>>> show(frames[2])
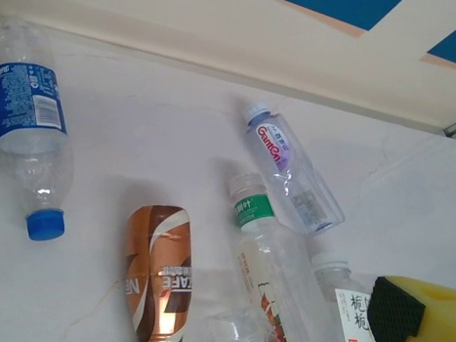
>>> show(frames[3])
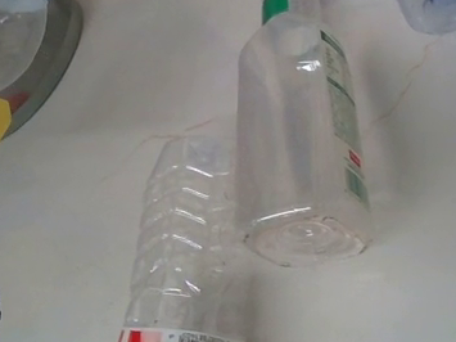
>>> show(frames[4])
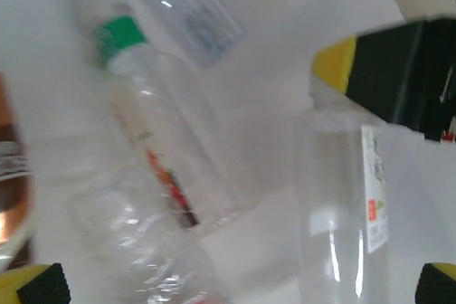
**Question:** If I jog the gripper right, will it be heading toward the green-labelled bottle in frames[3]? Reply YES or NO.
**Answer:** YES

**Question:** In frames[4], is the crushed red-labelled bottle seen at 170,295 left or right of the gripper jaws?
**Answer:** left

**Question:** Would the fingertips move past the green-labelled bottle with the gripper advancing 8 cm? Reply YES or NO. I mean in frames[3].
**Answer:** NO

